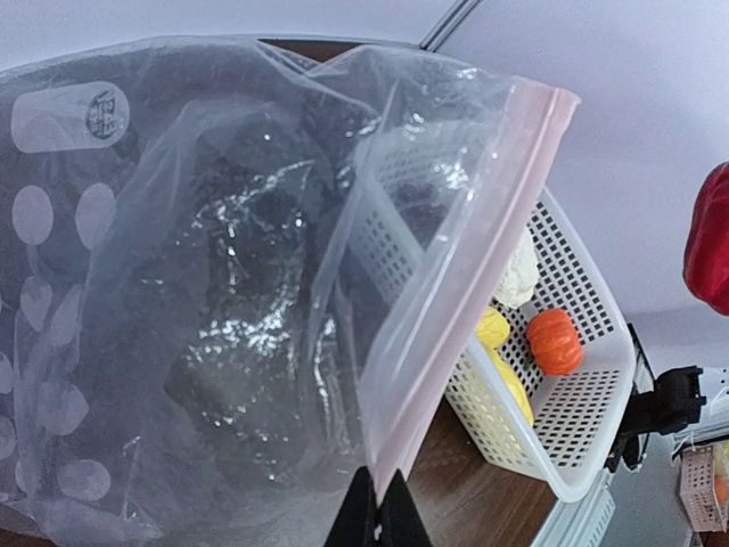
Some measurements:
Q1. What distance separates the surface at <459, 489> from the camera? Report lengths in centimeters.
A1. Around 32 centimeters.

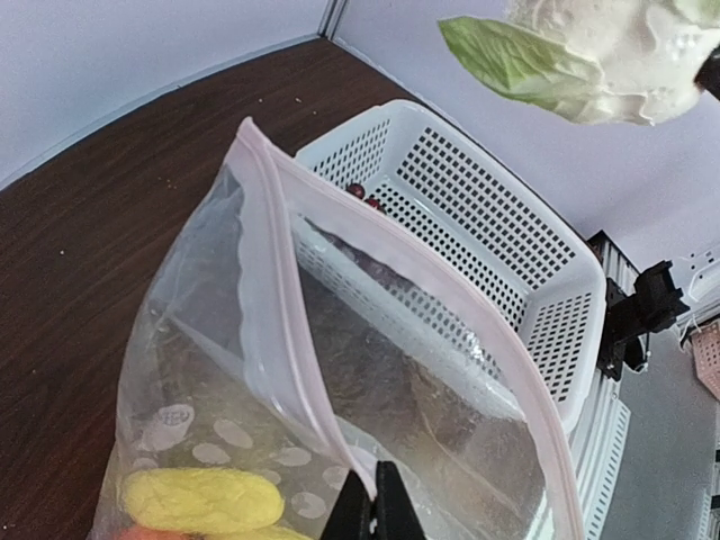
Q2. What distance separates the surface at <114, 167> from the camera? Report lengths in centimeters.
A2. Around 36 centimeters.

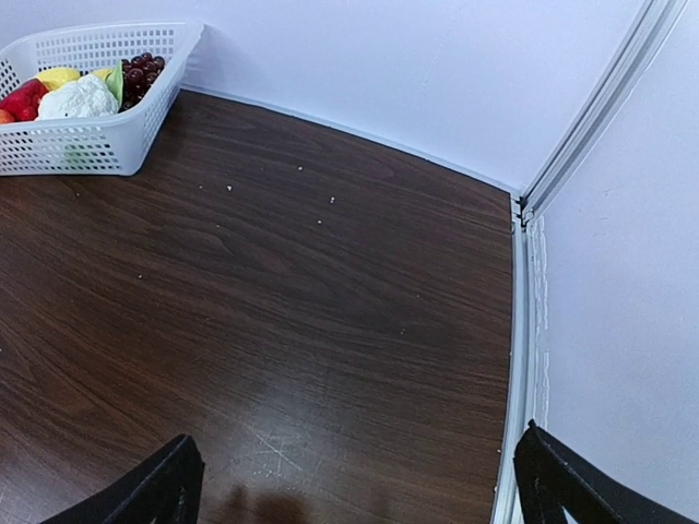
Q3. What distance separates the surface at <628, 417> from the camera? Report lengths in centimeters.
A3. Around 21 centimeters.

